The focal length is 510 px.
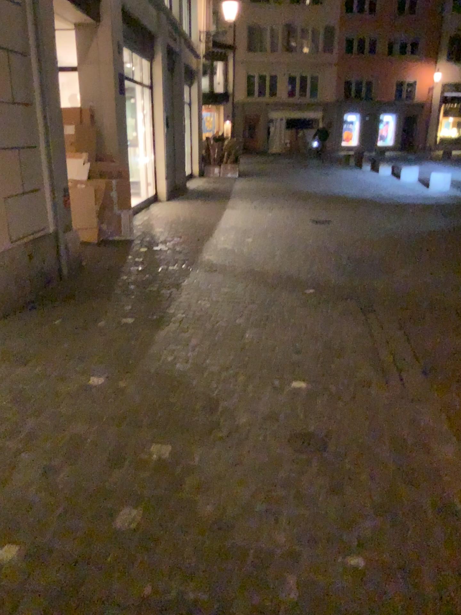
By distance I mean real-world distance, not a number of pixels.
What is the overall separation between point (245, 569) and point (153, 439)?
2.76 ft

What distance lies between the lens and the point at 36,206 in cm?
435

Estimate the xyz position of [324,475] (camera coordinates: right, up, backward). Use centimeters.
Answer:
(40, -75, -216)

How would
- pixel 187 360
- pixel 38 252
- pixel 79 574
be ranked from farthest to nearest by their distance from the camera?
pixel 38 252
pixel 187 360
pixel 79 574

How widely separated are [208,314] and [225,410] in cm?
150

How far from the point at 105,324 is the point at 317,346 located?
158 cm

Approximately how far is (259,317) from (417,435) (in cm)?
180

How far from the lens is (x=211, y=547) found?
177 centimetres

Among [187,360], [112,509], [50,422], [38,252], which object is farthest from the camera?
[38,252]

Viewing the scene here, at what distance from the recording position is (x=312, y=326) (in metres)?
3.92

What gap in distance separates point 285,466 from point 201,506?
44cm

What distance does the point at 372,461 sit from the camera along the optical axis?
227 centimetres

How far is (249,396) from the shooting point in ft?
9.26

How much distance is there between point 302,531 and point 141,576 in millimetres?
596

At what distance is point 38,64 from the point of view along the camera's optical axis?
4.22m

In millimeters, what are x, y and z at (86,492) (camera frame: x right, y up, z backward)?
(-570, -763, -2014)

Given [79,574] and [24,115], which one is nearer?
[79,574]

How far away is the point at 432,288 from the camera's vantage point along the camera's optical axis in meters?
4.84

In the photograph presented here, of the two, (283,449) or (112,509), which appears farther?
(283,449)

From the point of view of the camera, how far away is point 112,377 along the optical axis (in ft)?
9.84

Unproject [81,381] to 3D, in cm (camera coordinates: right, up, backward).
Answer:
(-85, -47, -292)

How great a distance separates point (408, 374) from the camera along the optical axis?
3154 millimetres

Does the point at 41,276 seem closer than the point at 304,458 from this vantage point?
No
